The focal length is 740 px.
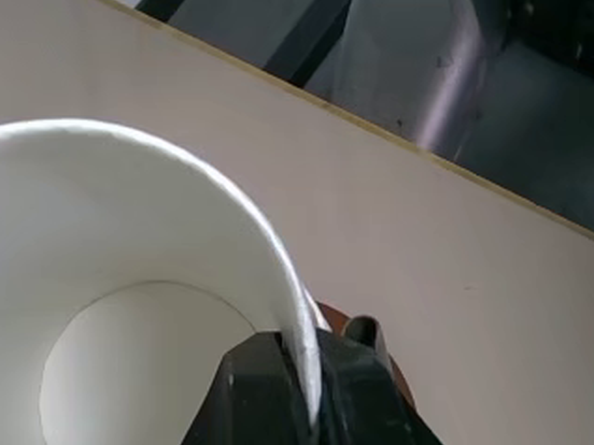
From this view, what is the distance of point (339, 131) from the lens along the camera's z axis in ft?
0.885

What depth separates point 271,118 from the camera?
275mm

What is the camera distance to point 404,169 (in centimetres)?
26.2

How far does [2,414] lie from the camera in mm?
128

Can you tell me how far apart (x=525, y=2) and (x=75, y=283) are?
396 mm

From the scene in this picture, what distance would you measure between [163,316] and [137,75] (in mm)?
172

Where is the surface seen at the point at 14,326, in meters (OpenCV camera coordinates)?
(-0.051, 0.019, 0.128)

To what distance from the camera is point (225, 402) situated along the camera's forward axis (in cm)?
7.0

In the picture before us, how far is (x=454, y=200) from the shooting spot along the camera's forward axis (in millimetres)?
256

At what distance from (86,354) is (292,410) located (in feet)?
0.269

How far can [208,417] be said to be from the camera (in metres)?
0.069

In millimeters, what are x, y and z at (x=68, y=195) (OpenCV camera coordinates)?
(-31, -4, 97)

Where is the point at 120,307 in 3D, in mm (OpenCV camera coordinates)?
(-35, 17, 141)

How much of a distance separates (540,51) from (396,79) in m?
0.087

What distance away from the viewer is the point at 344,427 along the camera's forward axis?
68mm

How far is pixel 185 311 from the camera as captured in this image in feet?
0.461
